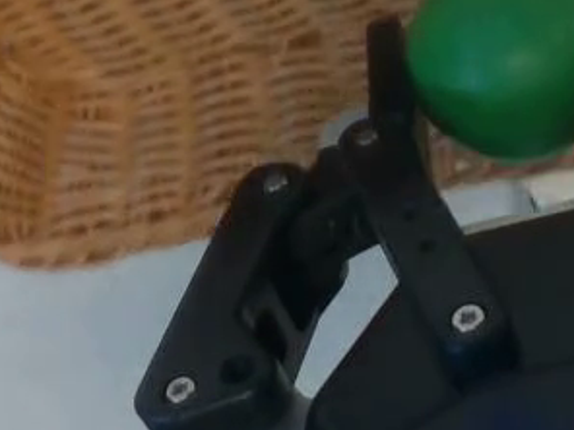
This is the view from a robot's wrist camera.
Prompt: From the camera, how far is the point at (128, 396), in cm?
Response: 54.9 centimeters

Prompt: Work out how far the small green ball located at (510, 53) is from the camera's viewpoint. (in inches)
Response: 7.4 inches

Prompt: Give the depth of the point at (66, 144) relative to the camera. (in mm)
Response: 394 millimeters

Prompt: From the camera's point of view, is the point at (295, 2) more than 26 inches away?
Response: No

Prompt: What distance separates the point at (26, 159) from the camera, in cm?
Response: 39.0 centimeters

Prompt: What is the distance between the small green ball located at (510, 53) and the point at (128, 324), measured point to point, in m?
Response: 0.345 meters

